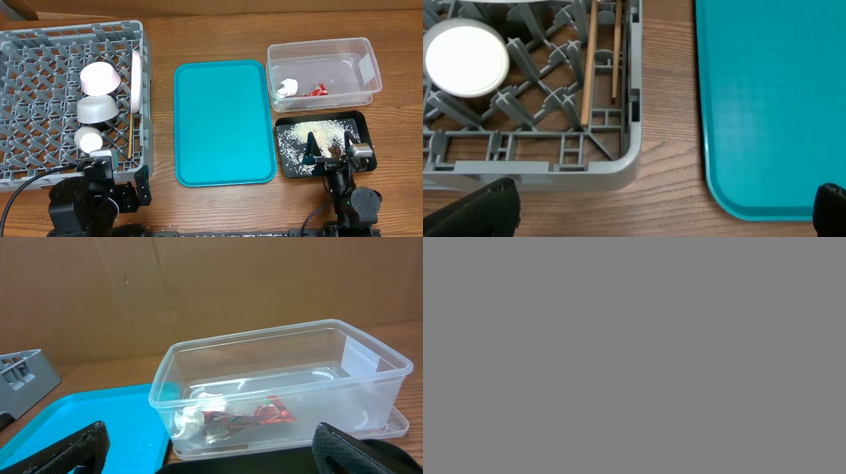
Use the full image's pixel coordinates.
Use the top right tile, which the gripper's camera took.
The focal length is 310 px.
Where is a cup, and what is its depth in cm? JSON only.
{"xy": [464, 58], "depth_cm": 23.7}
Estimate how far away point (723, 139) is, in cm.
36.1
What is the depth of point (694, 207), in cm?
32.9
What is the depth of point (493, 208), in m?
0.082
